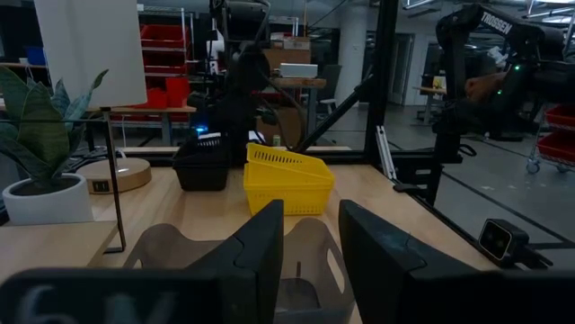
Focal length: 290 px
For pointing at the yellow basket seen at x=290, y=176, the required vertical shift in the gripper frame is down.
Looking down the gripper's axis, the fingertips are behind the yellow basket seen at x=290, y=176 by 36.5 cm.
